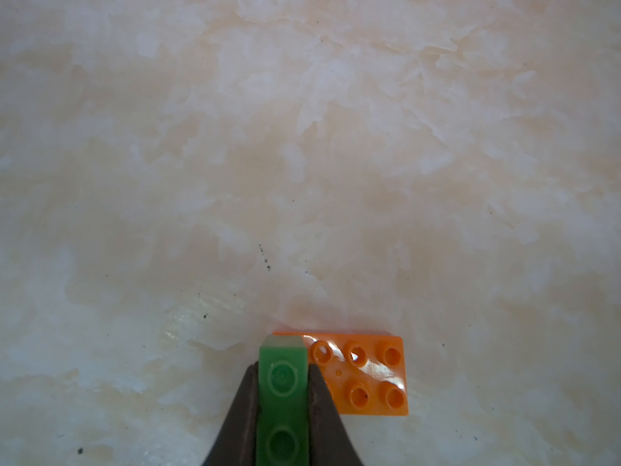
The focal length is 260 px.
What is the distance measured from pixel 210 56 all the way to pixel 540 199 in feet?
0.744

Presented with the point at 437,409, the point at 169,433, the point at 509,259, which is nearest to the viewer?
the point at 169,433

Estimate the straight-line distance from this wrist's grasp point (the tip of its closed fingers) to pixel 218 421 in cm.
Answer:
5.4

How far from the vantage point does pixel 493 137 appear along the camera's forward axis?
18.2 cm

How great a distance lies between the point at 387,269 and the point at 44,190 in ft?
0.651

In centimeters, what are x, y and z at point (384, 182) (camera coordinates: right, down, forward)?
(4.3, -2.9, 16.3)

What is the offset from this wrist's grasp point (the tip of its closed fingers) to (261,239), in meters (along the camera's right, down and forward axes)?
(-0.018, -0.045, 0.048)

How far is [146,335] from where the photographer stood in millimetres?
123

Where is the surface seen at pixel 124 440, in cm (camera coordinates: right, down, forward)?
(-8.6, 8.9, 11.2)

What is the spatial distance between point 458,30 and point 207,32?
0.182 m

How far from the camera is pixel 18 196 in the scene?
128mm

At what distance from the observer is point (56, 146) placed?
0.138m

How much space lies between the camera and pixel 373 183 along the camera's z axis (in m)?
0.162

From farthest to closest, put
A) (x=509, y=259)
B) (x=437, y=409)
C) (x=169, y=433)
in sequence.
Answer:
(x=509, y=259)
(x=437, y=409)
(x=169, y=433)

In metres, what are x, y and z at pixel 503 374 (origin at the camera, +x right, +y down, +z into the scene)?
(0.097, 0.067, 0.146)

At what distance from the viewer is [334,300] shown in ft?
0.466

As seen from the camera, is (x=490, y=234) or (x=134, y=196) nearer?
(x=134, y=196)

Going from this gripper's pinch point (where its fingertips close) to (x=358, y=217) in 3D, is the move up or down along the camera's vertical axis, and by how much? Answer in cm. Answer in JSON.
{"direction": "up", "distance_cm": 5.7}

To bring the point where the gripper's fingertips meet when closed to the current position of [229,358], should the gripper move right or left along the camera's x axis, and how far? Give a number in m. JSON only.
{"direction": "left", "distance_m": 0.030}

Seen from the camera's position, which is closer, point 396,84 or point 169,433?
point 169,433

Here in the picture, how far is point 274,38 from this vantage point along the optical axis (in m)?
0.178

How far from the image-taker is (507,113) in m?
0.188

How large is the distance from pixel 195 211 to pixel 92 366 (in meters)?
0.087

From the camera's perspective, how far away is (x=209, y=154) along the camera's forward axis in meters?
0.151

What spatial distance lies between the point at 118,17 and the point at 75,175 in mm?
114

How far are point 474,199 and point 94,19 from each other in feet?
0.902

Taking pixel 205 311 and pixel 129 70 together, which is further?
pixel 129 70
